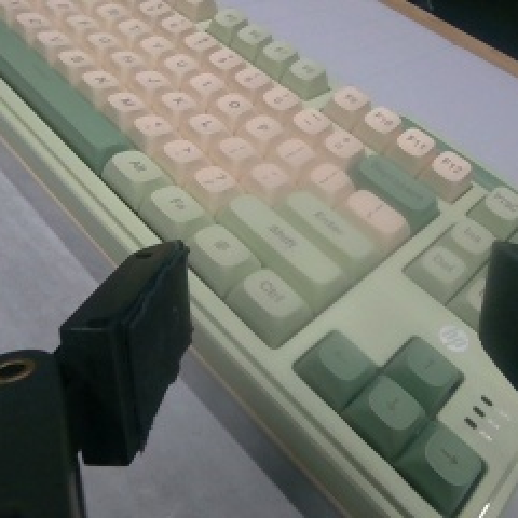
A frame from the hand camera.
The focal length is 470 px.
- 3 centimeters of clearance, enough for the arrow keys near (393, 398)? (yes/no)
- Yes.
